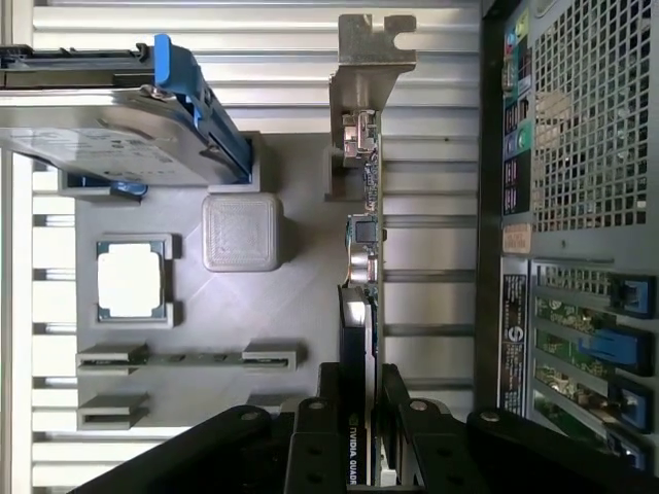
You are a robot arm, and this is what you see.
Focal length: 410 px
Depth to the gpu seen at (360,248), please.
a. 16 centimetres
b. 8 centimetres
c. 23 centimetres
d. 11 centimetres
a
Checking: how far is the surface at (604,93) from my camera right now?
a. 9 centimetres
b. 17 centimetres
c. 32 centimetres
b
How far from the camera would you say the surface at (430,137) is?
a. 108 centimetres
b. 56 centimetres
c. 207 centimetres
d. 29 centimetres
d
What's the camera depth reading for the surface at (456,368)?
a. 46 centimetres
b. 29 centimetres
b
